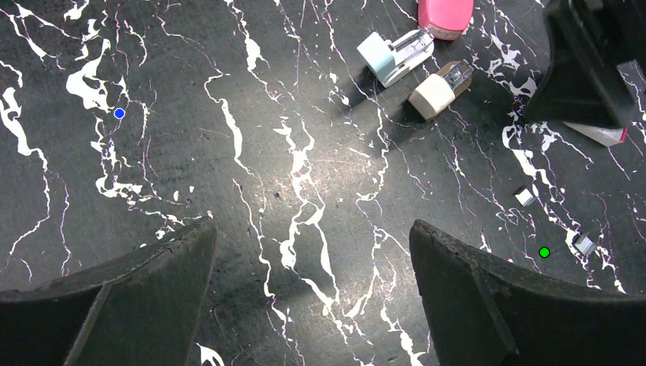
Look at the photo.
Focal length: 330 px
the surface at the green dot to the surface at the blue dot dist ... 14.1 inches.
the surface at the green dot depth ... 10.8 inches.
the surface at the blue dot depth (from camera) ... 9.6 inches.
